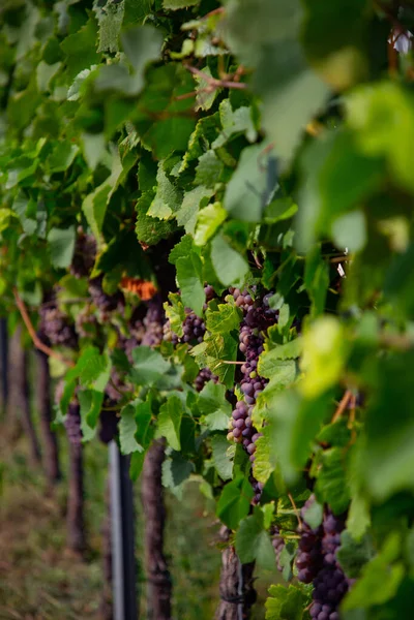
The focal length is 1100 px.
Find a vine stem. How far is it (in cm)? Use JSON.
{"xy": [34, 334], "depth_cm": 212.5}
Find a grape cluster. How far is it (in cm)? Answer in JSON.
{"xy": [250, 371], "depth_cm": 135.8}
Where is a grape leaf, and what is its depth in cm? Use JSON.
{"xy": [191, 282], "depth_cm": 135.5}
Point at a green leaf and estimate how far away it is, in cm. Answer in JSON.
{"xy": [295, 429], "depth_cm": 92.9}
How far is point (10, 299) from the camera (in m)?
2.241
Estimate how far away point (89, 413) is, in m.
1.628
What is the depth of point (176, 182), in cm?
140.0
